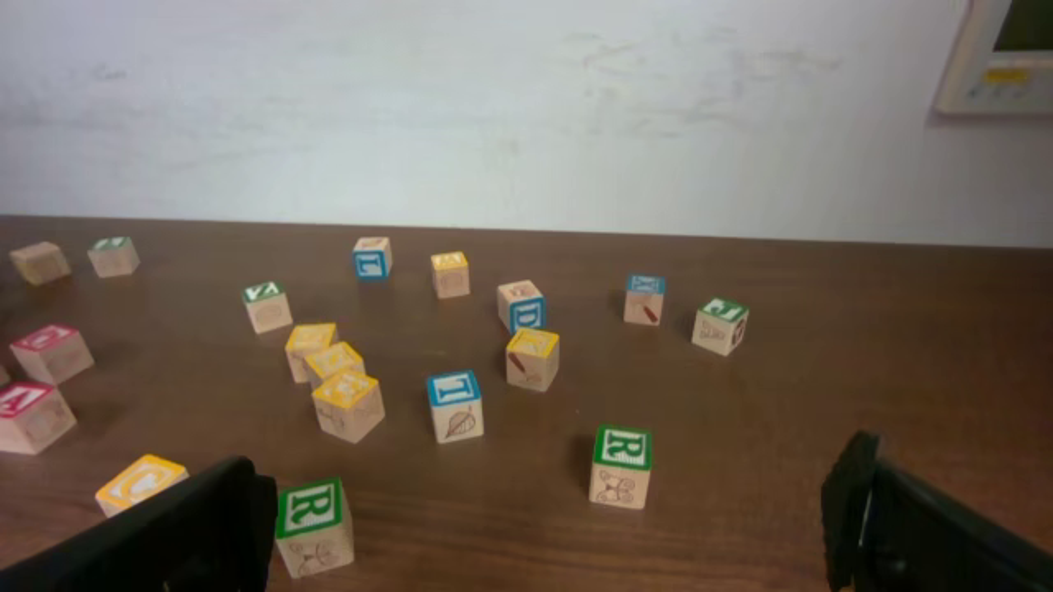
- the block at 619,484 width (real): 3.0 centimeters.
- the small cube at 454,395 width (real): 3.0 centimeters.
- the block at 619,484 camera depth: 28.5 centimeters.
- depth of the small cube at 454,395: 32.8 centimeters.
